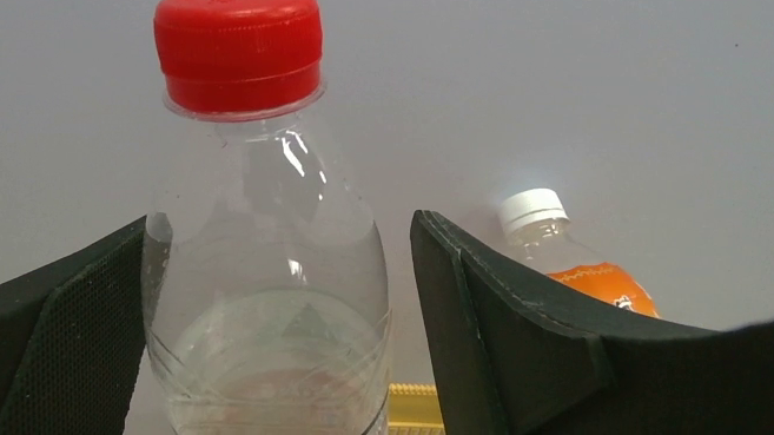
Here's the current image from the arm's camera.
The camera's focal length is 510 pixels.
Question: Which direction, left or right, must x grow across the image so that the orange label seen at (x=601, y=281) gets a smaller x than the bottle seen at (x=265, y=278)?
Answer: left

Question: If the bottle seen at (x=265, y=278) is struck on the side facing away from the orange label seen at (x=601, y=281), which way does it get knocked from the camera's view, right or left?
Answer: right

Question: If depth is the z coordinate along the optical axis, pointing away from the lens, is the depth of the bottle seen at (x=265, y=278) lower than that of the orange label seen at (x=601, y=281)?
Answer: yes

Question: First claim: the orange label seen at (x=601, y=281) is closer to the camera than the bottle seen at (x=265, y=278). Second claim: the bottle seen at (x=265, y=278) is closer to the camera than the orange label seen at (x=601, y=281). Which should be rejected, the first claim or the second claim?
Answer: the first claim

